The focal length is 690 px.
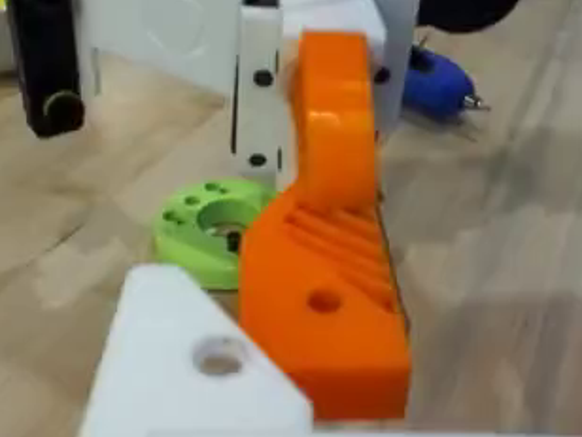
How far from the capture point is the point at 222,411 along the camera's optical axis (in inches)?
4.80

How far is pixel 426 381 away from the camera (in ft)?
1.159

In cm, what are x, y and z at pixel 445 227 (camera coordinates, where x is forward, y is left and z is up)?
(44.8, -10.1, -0.6)

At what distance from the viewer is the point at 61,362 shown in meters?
0.360

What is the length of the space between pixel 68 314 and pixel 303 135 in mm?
238

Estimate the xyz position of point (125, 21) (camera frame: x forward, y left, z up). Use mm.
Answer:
(316, 76, 91)

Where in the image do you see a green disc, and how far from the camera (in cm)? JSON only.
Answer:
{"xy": [208, 218], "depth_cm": 43.5}

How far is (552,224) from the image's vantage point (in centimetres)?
45.4

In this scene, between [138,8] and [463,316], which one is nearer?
[138,8]

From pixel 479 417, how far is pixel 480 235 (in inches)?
5.52

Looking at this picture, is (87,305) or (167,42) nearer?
(167,42)

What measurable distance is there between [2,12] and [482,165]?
387mm

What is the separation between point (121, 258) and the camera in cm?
42.1

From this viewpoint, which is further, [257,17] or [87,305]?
[87,305]

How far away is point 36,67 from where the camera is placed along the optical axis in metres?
0.338

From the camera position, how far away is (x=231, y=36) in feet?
0.948

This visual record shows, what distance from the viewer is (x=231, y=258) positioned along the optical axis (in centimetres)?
39.0

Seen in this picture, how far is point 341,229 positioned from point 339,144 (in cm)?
2.4
